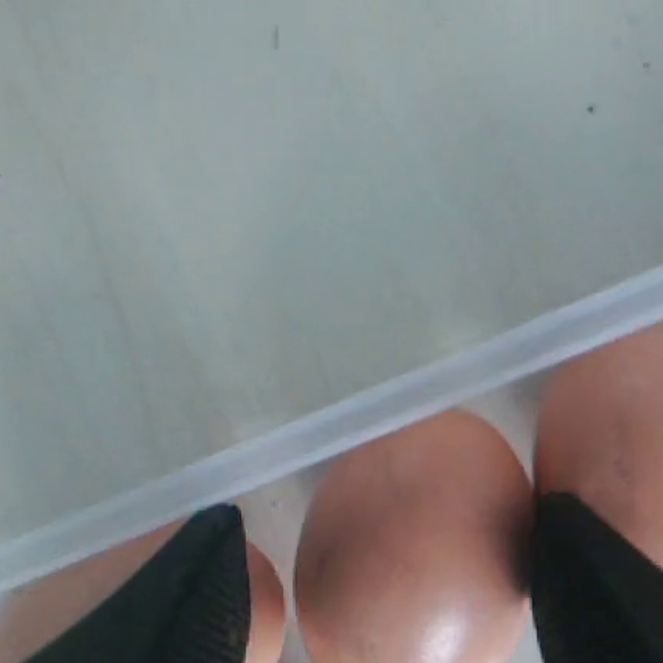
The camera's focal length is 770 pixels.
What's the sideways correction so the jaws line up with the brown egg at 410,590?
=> 0.003 m right.
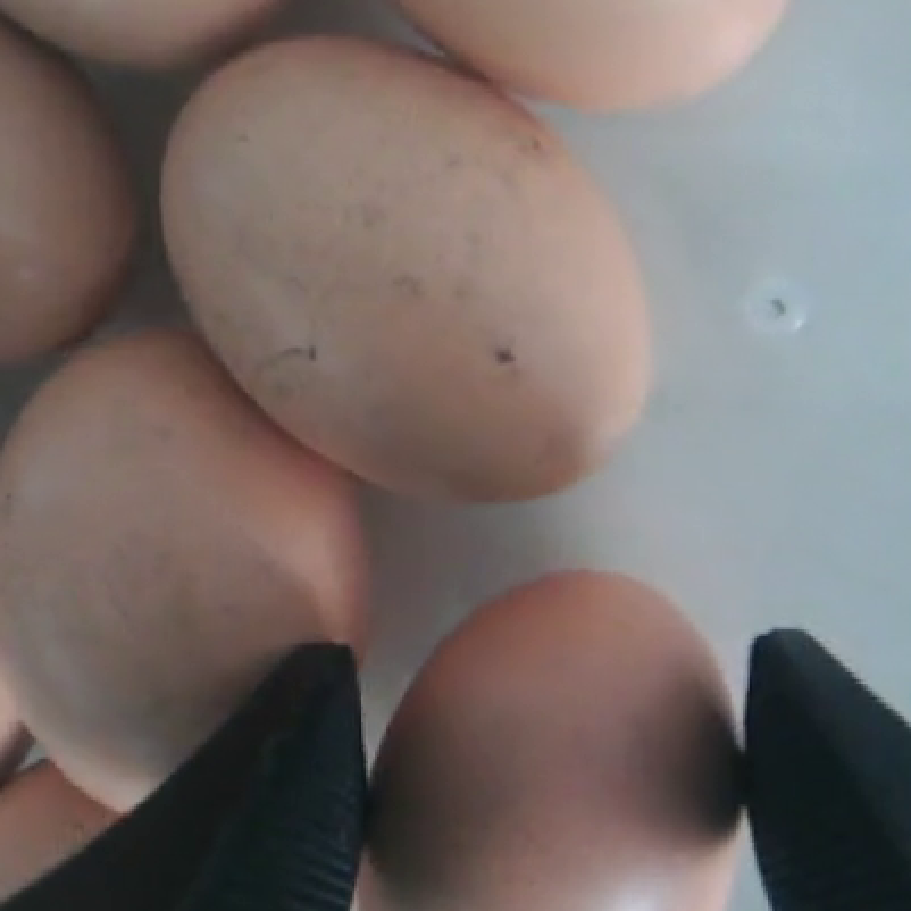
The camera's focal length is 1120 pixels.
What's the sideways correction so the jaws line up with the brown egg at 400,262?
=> 0.014 m left.
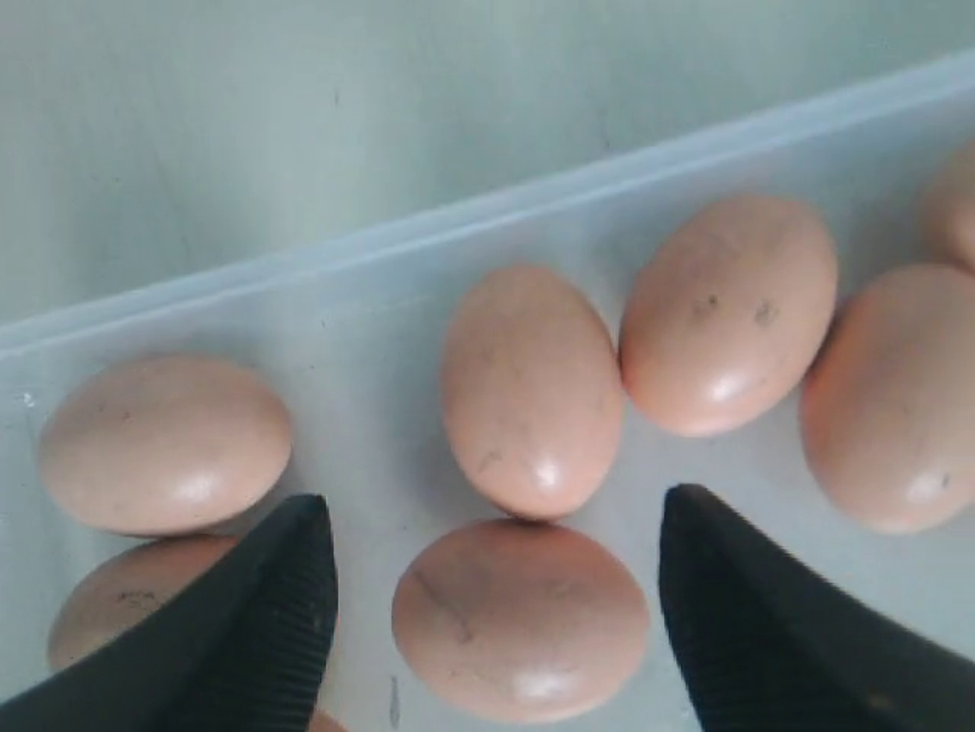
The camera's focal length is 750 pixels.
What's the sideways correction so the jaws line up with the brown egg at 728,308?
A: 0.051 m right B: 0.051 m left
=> A
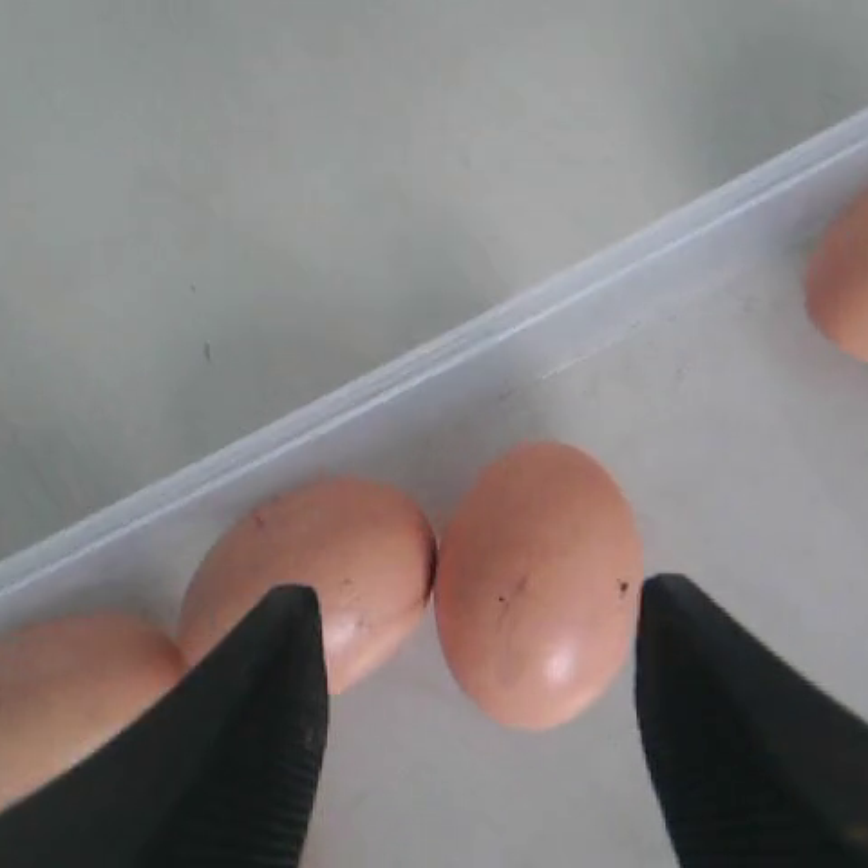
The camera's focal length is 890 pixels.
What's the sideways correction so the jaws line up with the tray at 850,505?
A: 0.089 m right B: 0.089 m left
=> A
